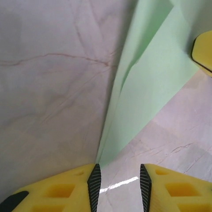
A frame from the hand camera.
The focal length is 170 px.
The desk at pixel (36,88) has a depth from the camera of 2.6 inches.
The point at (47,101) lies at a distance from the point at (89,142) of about 1.2 inches.
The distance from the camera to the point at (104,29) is 2.9 inches.
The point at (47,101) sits 2.7 inches from the camera.
